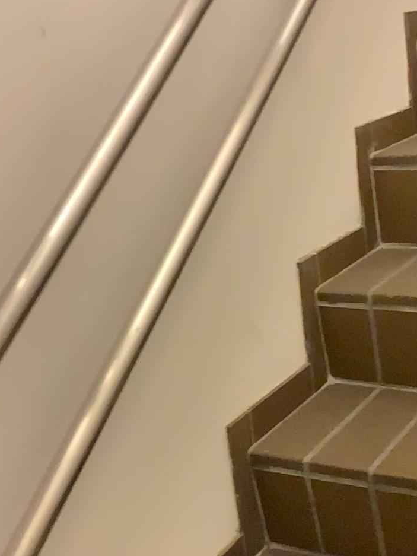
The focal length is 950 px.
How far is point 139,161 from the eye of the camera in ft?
4.03

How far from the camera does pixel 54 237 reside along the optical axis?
3.54 feet

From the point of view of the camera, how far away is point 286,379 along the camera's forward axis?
1590 mm

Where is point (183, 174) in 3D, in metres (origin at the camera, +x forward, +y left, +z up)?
(1.30, 0.03, 0.14)

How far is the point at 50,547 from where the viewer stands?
1.12 m

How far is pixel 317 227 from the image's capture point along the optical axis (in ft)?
5.48

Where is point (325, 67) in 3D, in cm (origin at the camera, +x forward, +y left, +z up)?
(165, -20, 36)

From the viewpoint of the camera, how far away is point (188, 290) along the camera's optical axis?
52.1 inches

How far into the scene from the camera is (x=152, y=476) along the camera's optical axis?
128 cm

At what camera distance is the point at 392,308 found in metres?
1.60

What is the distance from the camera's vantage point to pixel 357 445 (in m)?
1.44

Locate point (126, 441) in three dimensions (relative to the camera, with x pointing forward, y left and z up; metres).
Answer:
(1.22, 0.11, -0.21)
